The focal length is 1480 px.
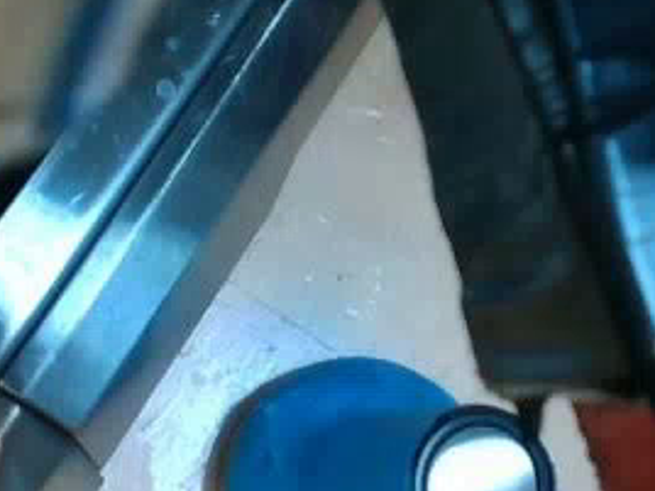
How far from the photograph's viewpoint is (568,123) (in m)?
0.085

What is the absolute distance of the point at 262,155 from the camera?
0.235 meters

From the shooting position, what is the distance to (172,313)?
23.2cm

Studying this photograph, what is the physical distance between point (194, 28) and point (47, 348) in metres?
0.053

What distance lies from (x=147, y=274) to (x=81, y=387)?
1.9 cm

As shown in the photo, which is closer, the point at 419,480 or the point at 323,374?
the point at 419,480

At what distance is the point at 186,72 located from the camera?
0.745 ft

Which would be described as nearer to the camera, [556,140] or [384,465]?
[556,140]

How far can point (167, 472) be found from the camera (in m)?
0.273

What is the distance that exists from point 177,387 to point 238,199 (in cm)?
5.6

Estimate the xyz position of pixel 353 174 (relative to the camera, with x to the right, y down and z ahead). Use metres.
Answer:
(0.005, -0.014, 0.295)

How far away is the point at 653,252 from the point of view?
0.084m

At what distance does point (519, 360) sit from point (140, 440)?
0.184 metres

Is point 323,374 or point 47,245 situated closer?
point 47,245

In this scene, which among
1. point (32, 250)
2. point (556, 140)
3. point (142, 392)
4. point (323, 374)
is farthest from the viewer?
point (323, 374)

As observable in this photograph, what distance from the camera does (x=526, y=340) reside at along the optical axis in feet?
0.313

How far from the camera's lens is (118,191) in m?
0.221

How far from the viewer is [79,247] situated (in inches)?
8.56

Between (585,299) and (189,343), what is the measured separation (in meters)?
0.196

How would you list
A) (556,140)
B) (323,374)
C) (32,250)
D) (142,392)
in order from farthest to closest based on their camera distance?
(323,374) → (142,392) → (32,250) → (556,140)

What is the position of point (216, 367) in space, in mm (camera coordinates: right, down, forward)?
(-21, 23, 279)

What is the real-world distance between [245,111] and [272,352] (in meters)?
0.066

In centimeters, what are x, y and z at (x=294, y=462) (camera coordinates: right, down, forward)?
(-0.6, 3.8, 26.1)
